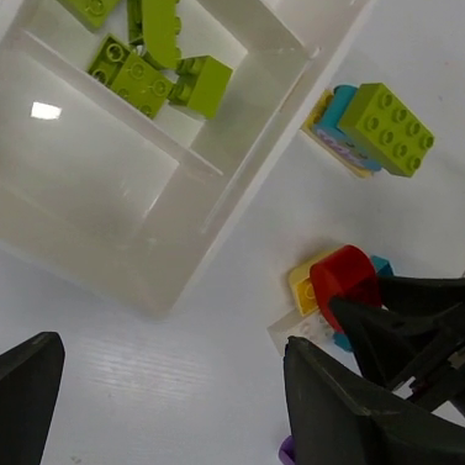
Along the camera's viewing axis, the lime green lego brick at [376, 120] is 303 mm out.
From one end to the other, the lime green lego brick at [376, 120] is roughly 65 mm.
